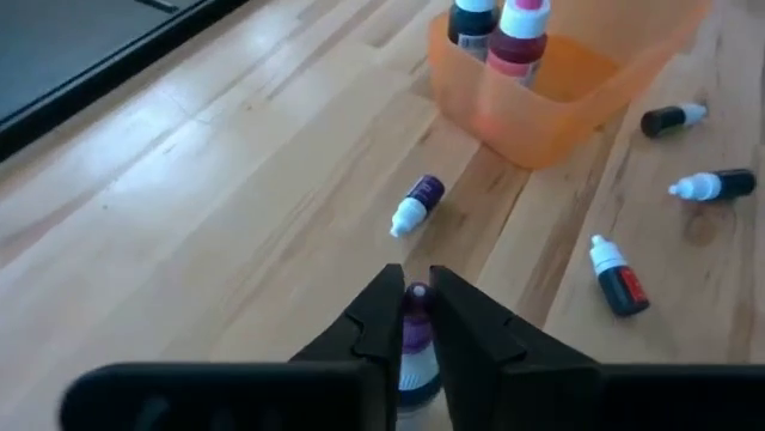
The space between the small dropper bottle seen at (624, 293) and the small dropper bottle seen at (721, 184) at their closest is 7.5 cm.
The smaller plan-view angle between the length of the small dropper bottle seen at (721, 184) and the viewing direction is 88°.
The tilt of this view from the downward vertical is 34°.
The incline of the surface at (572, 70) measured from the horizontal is 0°.
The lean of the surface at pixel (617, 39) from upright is 17°.
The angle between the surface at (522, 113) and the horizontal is 87°.
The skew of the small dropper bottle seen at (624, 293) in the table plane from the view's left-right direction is 81°.
